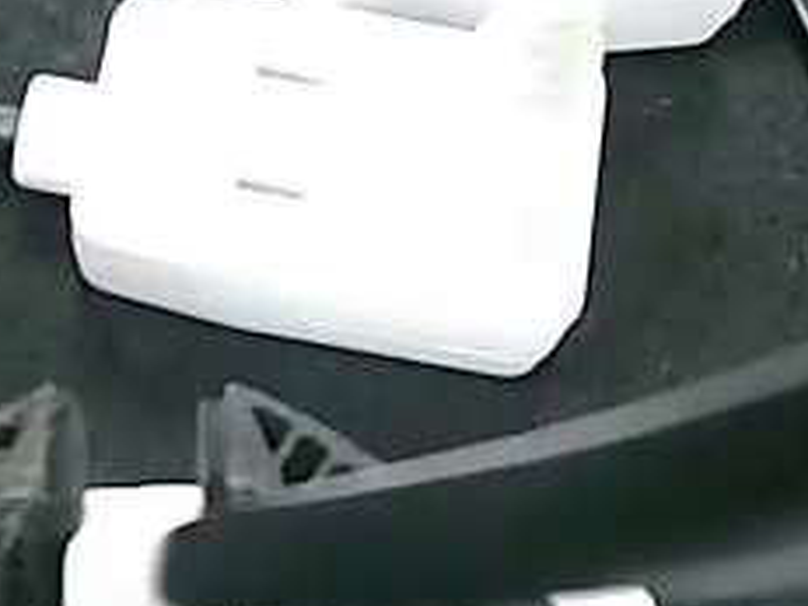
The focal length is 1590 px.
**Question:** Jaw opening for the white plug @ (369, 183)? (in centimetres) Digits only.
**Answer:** 3.3

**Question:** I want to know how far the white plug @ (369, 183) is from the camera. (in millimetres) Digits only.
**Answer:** 145

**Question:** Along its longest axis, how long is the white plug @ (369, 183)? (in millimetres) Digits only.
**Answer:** 57

